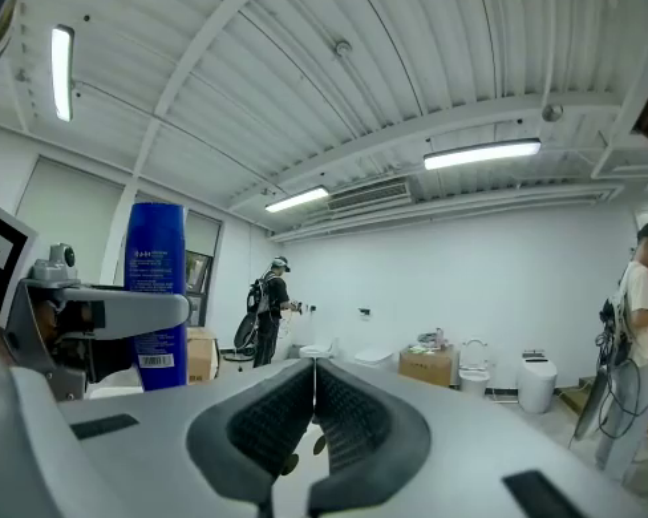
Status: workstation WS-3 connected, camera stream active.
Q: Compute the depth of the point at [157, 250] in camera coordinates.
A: 0.15 meters
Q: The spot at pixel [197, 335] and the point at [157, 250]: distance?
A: 2.27 meters
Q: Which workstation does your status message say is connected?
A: Workstation WS-3
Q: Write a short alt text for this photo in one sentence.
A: A robot gripper's view of a white room with several toilets along the wall and people wearing equipment.
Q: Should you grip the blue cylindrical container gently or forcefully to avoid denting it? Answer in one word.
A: Gently
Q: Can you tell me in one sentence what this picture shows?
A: It shows a wide-angle view past a gripper's dark jaws into a white room with toilets, cardboard boxes, a blue container held at the left, and two people.
